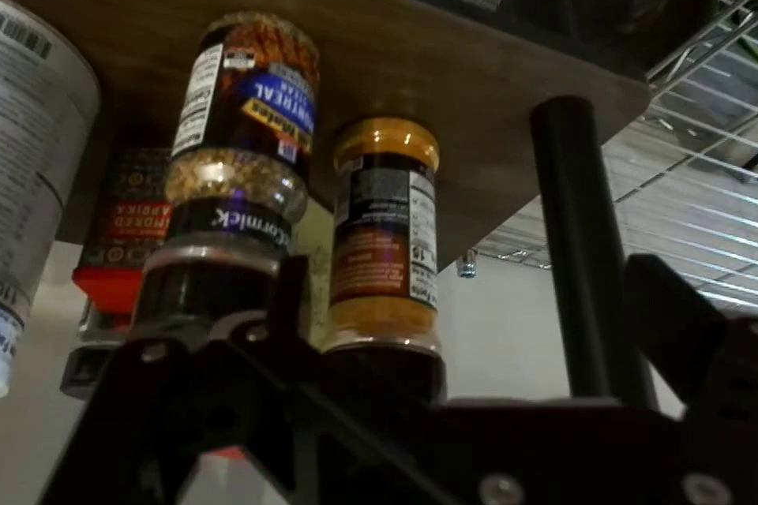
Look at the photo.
(1) How wide does the orange-brown label at (x=381, y=237) measure? Use centimetres.
Solution: I'd put it at 4.8 centimetres.
(2) Next, the distance between the orange-brown label at (x=381, y=237) and the black post at (x=576, y=230). Use centimetres.
Solution: About 8.4 centimetres.
(3) How far away does the orange-brown label at (x=381, y=237) sit from the point where this was shot? Use centimetres.
Solution: About 26.5 centimetres from the camera.
